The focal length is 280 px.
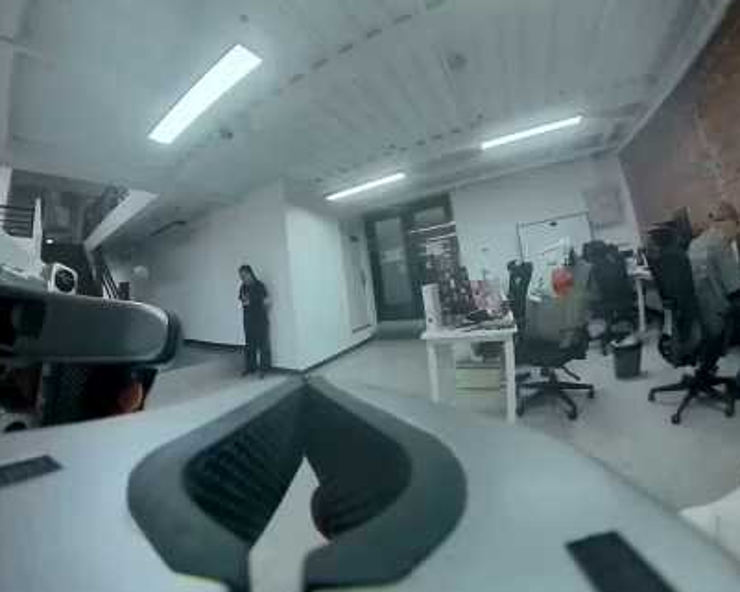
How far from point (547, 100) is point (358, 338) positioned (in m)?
4.495

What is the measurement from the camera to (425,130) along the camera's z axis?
299.8 centimetres

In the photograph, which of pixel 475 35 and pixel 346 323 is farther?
pixel 346 323

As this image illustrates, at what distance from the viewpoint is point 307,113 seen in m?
2.283

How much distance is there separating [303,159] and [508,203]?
3433mm

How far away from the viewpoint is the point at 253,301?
3.648m

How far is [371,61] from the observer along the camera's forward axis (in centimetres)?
156.4

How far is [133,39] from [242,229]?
3123 mm

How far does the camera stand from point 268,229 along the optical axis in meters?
3.680

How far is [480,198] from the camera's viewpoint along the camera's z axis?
4637mm

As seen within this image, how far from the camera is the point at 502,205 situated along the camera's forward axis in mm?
4496

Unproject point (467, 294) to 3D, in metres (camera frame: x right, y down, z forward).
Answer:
(0.615, -0.002, 1.778)

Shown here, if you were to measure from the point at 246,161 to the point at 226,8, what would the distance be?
2098 mm

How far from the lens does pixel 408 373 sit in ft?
11.397

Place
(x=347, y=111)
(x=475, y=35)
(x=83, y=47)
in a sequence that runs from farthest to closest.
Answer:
(x=347, y=111)
(x=475, y=35)
(x=83, y=47)

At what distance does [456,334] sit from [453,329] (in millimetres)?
136

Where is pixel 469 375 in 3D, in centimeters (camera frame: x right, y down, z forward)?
(95.6, 76.4, 270.3)

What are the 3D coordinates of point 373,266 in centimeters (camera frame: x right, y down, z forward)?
(8.4, -59.2, 568.2)

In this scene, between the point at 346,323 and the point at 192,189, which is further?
the point at 346,323

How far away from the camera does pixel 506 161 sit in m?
4.116

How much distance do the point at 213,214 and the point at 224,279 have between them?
47.23 inches

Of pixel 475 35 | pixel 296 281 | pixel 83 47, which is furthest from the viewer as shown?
pixel 296 281

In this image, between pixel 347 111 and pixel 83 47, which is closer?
pixel 83 47
